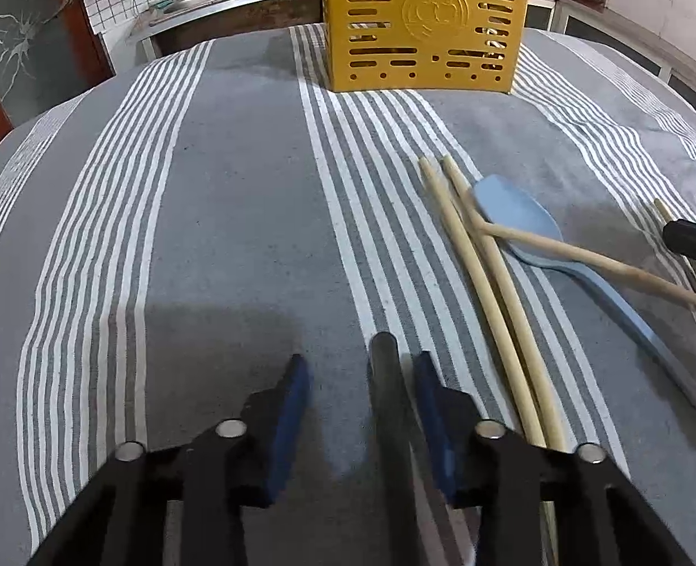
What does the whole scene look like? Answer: A table is covered with a grey cloth with white stripes, and a yellow slotted container stands at the far side. Light wooden sticks, a blue spoon and a dark, slender utensil lie on the cloth. A black gripper is open around the dark utensil.
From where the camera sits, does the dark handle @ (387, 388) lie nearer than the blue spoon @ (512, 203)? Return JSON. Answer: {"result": true}
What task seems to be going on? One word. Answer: Grasping
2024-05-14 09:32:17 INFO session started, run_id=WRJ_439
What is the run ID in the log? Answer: WRJ_439
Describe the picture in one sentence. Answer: A dark two-fingered gripper reaches over a grey striped cloth with utensils and a yellow slotted basket on it.
